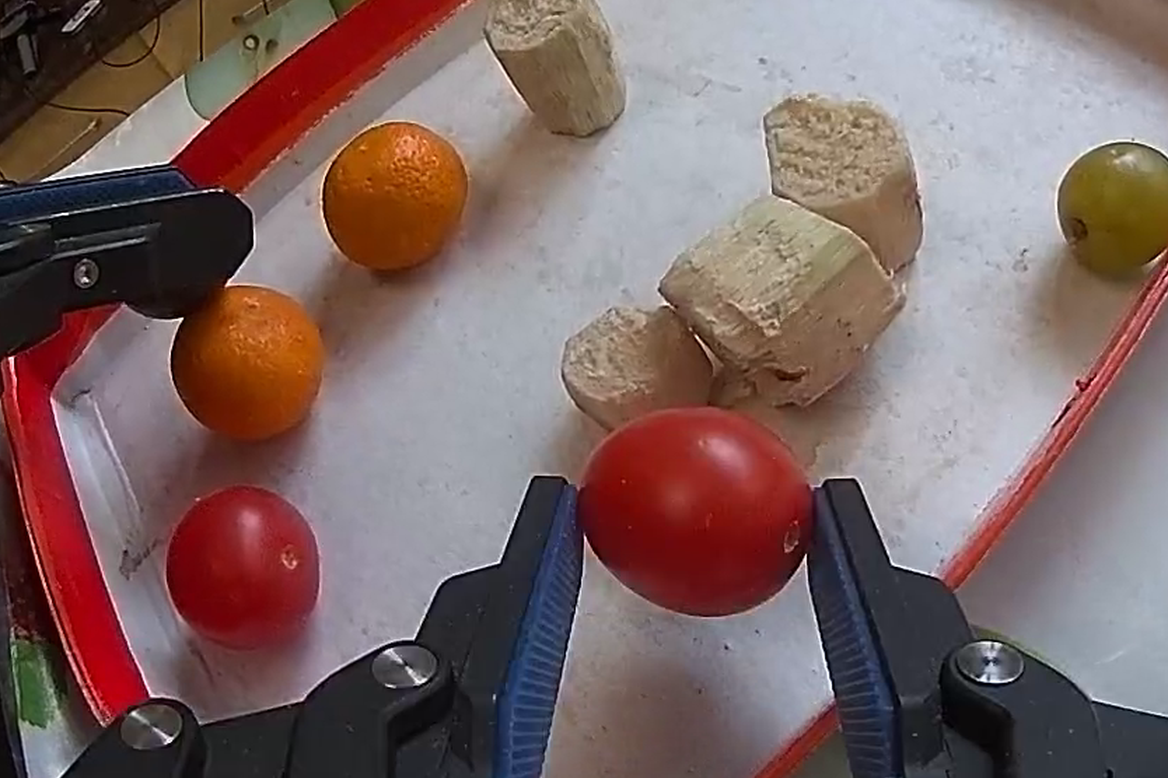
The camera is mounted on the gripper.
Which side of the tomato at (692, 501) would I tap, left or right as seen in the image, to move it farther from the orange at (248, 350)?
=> left
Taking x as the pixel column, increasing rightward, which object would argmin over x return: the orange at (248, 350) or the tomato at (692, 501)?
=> the orange
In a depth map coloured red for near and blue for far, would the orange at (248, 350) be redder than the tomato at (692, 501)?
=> no
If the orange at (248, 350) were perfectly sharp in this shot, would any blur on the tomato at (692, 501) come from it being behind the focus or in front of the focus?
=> in front of the focus
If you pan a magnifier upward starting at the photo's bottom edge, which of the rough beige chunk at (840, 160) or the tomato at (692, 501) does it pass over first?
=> the tomato
